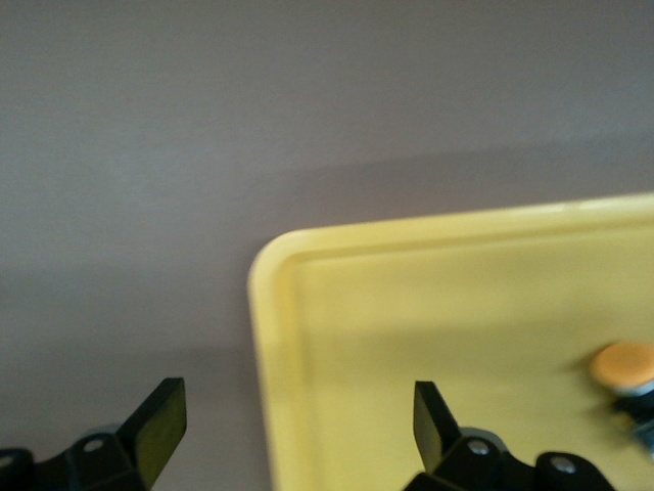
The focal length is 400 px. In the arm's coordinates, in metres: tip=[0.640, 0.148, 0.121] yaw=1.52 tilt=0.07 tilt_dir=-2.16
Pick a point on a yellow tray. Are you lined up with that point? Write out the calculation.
Yellow tray: pixel (267, 307)
Spot straight below the gripper: (323, 316)
Offset right in the image: about -0.035 m
Offset up in the image: about 0.013 m
Image right, in the arm's axes = (cos(yaw), sin(yaw)) = (cos(1.52), sin(1.52)) = (0.051, 0.999)
Image up, in the arm's axes = (-sin(yaw), cos(yaw)) = (-0.999, 0.051)
Move = offset right * image right + offset up * image up = -0.035 * (0.051, 0.999) + 0.013 * (-0.999, 0.051) = (-0.015, -0.034) m
New position = tip + move = (0.640, 0.148) + (-0.015, -0.034) = (0.625, 0.114) m
Length of the move = sqrt((-0.015)^2 + (-0.034)^2) = 0.037 m
Lined up (within 0.02 m)? 0.037 >= 0.02, so no
